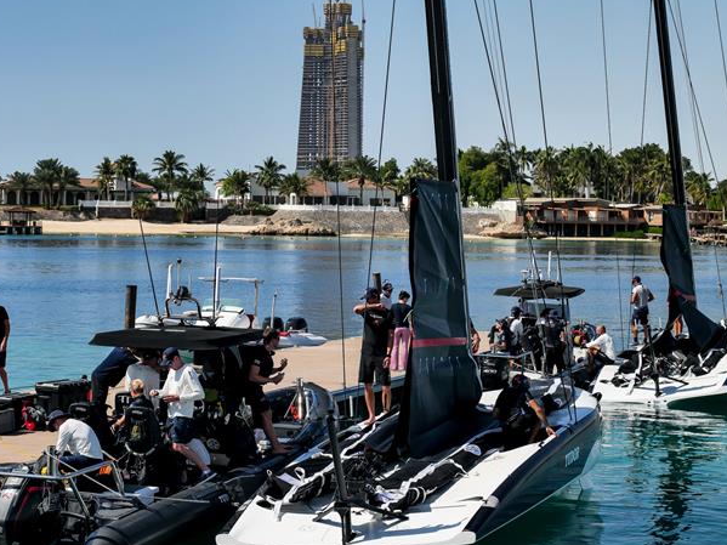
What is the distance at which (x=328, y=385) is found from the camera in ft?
72.9

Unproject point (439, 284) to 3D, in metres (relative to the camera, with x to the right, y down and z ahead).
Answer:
(0.88, 0.14, 13.28)

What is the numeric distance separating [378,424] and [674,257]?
12.5 meters

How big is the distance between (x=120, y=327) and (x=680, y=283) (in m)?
26.2

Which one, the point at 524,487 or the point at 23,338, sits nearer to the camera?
the point at 524,487

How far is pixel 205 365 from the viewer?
14207 mm

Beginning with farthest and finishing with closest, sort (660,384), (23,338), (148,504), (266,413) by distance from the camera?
(23,338)
(660,384)
(266,413)
(148,504)

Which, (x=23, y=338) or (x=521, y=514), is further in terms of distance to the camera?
(x=23, y=338)

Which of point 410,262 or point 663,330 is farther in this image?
point 663,330

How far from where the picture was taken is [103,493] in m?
12.3

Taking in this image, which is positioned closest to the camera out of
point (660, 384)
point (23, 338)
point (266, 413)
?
point (266, 413)

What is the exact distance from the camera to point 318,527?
11687mm

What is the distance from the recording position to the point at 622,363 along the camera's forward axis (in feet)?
80.0

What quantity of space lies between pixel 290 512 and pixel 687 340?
14.5m

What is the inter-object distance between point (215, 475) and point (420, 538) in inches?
125

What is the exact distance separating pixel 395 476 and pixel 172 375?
2811mm

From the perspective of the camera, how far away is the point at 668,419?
75.1 feet

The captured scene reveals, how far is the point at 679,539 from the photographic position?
557 inches

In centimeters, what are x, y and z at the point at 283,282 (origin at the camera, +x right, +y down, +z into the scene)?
(-531, 65, 7654)

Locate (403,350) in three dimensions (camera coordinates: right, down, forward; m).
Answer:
(0.61, 1.18, 17.53)

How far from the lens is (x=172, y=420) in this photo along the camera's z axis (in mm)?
13191

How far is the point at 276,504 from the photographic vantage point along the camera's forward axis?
12.2m

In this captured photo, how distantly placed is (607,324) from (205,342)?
35.1m
